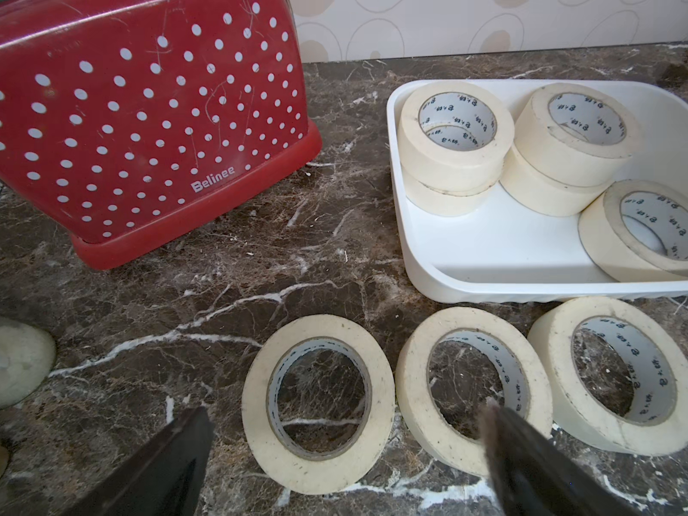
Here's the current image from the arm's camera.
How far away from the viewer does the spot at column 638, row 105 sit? Around 352 millimetres.
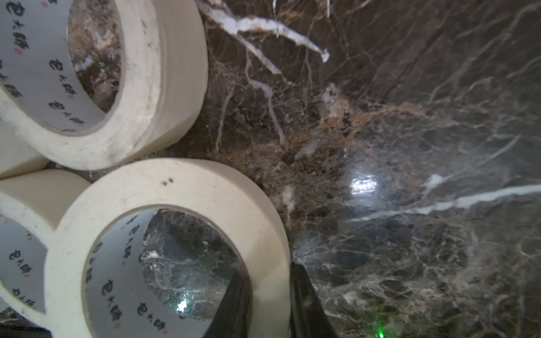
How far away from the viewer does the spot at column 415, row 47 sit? Around 85 millimetres.
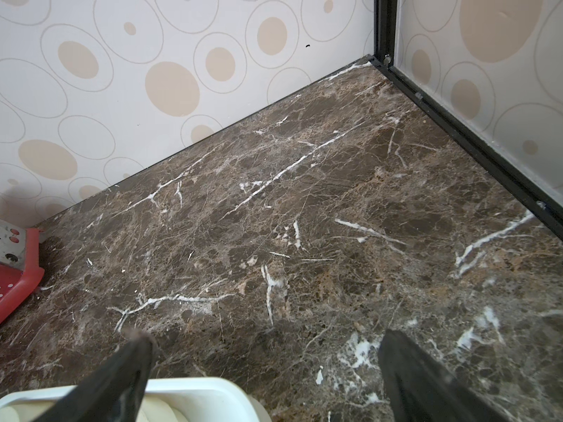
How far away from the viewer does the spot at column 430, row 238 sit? Around 269 millimetres.
